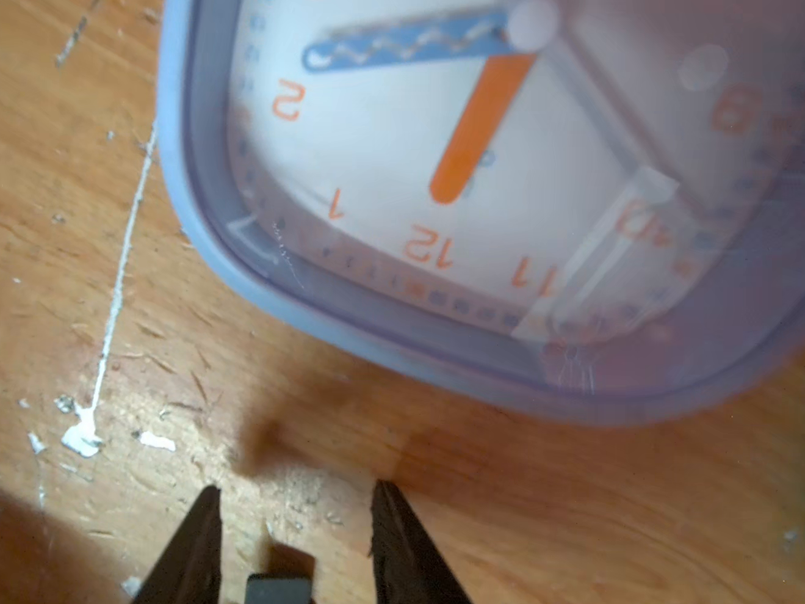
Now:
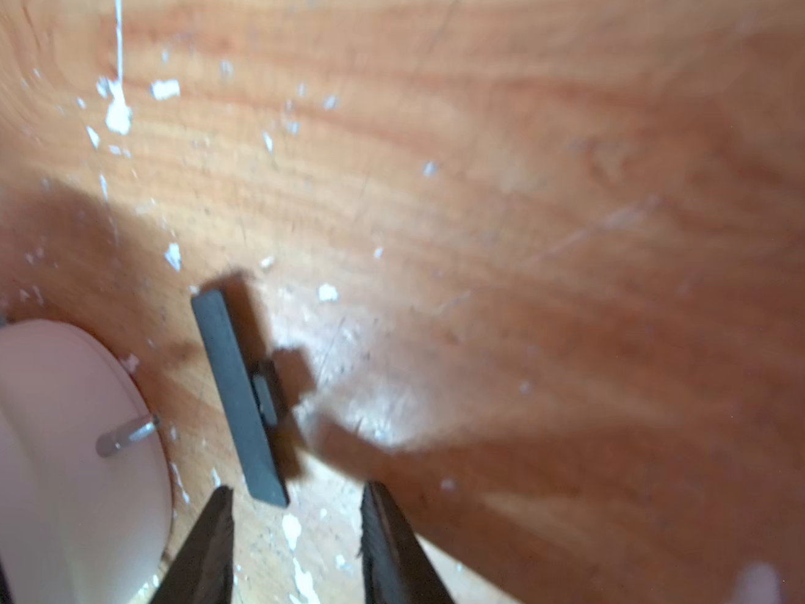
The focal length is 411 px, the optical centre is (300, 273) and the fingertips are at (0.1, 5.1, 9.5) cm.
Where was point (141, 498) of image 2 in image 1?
out of view
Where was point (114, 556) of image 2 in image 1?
out of view
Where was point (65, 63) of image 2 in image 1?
[6, 355]
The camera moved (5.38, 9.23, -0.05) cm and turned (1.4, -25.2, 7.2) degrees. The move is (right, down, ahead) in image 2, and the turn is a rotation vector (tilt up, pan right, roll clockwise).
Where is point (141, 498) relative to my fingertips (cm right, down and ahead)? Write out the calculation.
Match in image 1: out of view, so can't triangulate
Estimated depth ≈ 12.8 cm
Right of the camera ≈ -4.9 cm
Down from the camera ≈ 6.5 cm
Offset = (right, down, depth) - fingertips = (-4.9, 6.5, 12.8) - (0.1, 5.1, 9.5) = (-5.0, 1.4, 3.3) cm
Between the fingers? no
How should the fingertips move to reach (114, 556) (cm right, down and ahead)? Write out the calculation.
Match in image 1: out of view, so can't triangulate
Estimated depth ≈ 11.8 cm
Right of the camera ≈ -5.4 cm
Down from the camera ≈ 7.6 cm
Offset = (right, down, depth) - fingertips = (-5.4, 7.6, 11.8) - (0.1, 5.1, 9.5) = (-5.5, 2.5, 2.3) cm
Between the fingers? no
